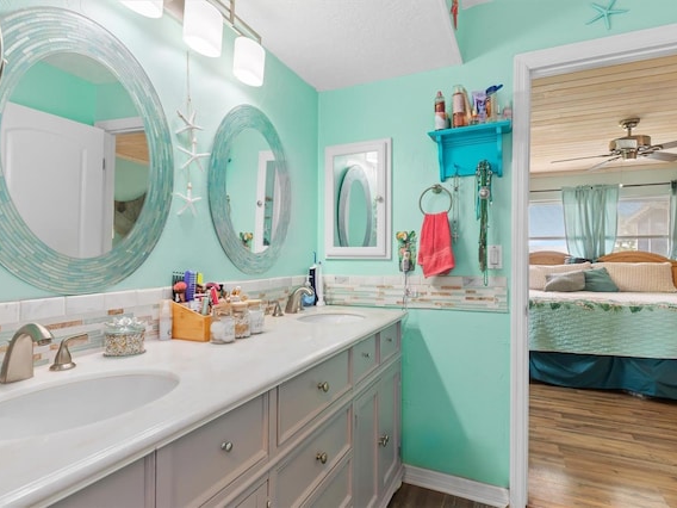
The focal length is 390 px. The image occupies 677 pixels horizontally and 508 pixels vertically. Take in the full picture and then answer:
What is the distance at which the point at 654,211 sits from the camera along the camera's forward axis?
17.6 ft

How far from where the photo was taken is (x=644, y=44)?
1697 mm

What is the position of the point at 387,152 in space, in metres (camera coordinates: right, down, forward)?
(0.28, -0.58, 2.23)

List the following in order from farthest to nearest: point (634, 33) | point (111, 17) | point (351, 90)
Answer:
point (351, 90)
point (634, 33)
point (111, 17)

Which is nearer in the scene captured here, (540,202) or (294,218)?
(294,218)

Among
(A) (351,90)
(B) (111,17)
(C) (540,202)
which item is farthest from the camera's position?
(C) (540,202)

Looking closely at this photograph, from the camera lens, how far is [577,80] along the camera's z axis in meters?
2.76

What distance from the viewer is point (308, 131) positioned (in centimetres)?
234

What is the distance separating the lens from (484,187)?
1932 mm

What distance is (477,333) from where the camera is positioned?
2034 mm

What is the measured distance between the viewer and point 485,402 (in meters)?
2.01

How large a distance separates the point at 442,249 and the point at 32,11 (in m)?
1.79

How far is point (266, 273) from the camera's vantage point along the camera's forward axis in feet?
6.48

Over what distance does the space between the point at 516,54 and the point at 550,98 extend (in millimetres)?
1399

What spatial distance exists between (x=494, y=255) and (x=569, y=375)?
242 centimetres

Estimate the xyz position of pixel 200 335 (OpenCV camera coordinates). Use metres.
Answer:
(-0.47, 0.28, 1.33)

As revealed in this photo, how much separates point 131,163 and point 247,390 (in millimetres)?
865

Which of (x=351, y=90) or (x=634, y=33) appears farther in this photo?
(x=351, y=90)

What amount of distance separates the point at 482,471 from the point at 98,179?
7.07 ft

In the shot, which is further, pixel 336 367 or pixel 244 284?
pixel 244 284

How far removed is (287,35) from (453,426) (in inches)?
83.4

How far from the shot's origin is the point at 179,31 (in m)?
1.46

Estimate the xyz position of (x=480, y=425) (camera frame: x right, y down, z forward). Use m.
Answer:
(0.73, 0.88, 2.02)
